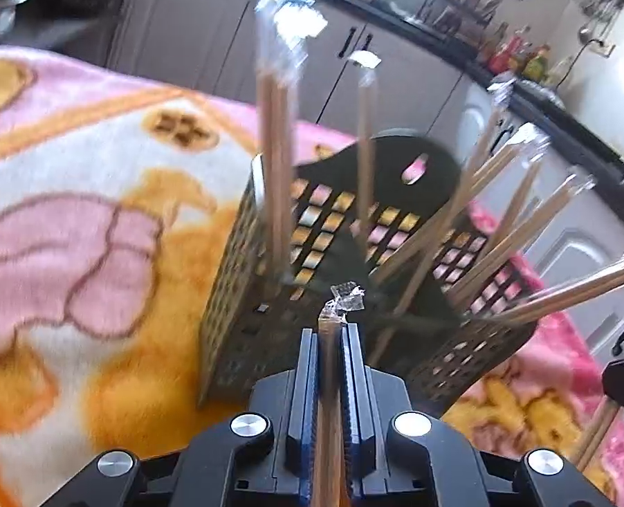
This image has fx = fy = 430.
- nearest pick (the spot at (73, 393), the spot at (588, 303)): The spot at (73, 393)
- the spot at (286, 236) camera distance: 16.9 cm
- the spot at (269, 468) distance from lens: 7.3 cm
